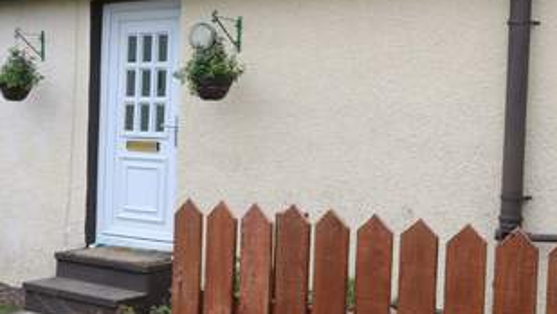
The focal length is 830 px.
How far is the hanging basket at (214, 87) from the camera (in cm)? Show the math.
Opposite edges: (194, 84), (232, 84)
Actual size ≈ 30.1 cm
Size in pixels = 232 - 194 = 38 px
Distance from the camera = focal length × actual size / size in pixels = 830 × 30.1 / 38 = 657.4 cm
